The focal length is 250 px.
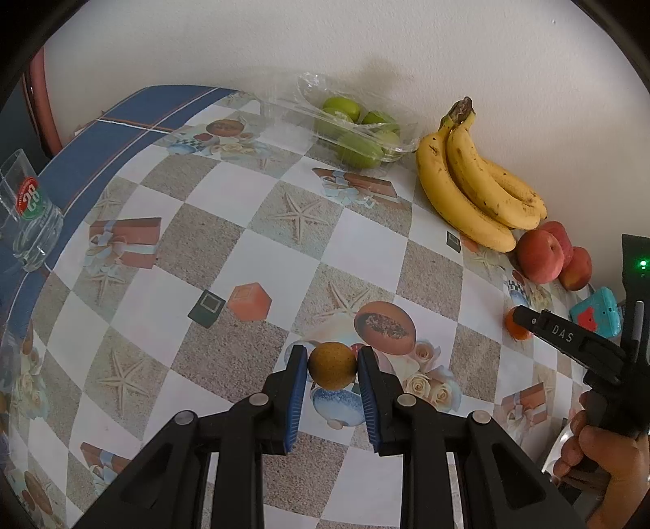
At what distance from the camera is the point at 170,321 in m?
0.152

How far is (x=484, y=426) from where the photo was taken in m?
0.056

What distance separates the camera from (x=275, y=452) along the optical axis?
6.2 cm

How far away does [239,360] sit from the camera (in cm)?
15.5

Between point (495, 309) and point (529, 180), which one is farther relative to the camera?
point (529, 180)

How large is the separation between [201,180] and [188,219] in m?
0.048

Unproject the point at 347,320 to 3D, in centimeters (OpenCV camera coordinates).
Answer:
(1.4, 2.6, 18.4)

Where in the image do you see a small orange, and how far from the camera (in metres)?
(515, 333), 0.201 metres

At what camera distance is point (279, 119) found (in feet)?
0.878

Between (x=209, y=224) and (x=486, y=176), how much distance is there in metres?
0.281

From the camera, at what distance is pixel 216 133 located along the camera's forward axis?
0.242m

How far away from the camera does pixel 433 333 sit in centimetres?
19.6

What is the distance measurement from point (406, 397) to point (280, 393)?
0.043 meters

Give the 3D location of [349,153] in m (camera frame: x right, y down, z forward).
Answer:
(0.022, -0.143, 0.241)

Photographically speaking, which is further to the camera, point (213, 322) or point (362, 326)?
point (362, 326)

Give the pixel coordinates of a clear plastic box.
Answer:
(358, 130)

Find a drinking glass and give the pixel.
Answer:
(29, 216)

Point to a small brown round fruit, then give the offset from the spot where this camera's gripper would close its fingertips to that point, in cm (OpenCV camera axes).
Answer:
(332, 365), offset (0.2, 0.3, -1.6)

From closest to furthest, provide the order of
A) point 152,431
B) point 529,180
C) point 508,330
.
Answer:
point 152,431
point 508,330
point 529,180

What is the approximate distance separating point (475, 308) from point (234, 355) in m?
0.219

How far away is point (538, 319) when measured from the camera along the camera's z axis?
0.160 m
